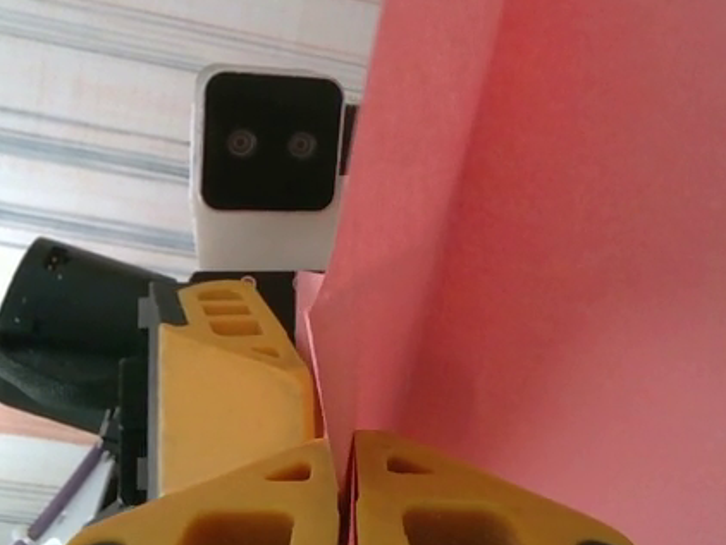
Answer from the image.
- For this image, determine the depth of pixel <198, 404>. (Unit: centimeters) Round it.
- About 13 cm.
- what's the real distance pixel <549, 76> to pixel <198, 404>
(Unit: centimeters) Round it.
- Somewhere around 10 cm.
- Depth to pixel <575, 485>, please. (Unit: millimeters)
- Approximately 146 mm.
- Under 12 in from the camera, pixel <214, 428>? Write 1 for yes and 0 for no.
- 1
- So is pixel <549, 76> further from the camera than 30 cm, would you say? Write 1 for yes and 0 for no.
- 0
